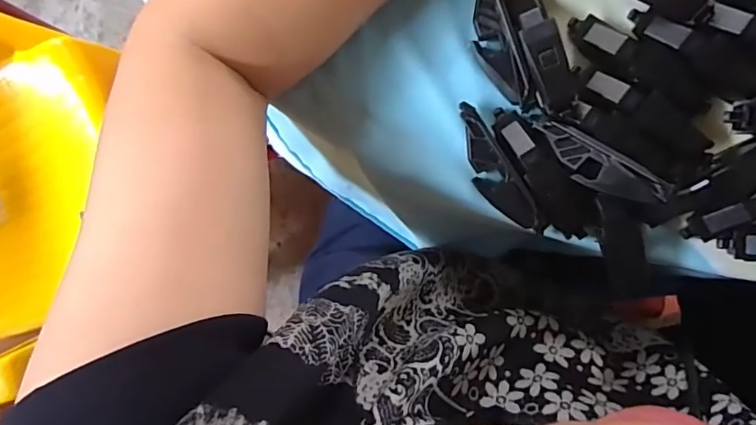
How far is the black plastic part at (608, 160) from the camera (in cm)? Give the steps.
Edge pixels: (533, 126), (666, 201)
Actual size ≈ 7.7 cm
Apparent size = sqrt((666 - 533)^2 + (201 - 126)^2) = 153 px
Focal length ≈ 520 px
Distance from the camera = focal length * actual size / apparent size = 520 * 7.7 / 153 = 26.2 cm
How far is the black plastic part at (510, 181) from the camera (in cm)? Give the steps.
Edge pixels: (459, 108), (542, 230)
Actual size ≈ 8.1 cm
Apparent size = sqrt((542 - 459)^2 + (230 - 108)^2) = 148 px
Distance from the camera = focal length * actual size / apparent size = 520 * 8.1 / 148 = 28.5 cm
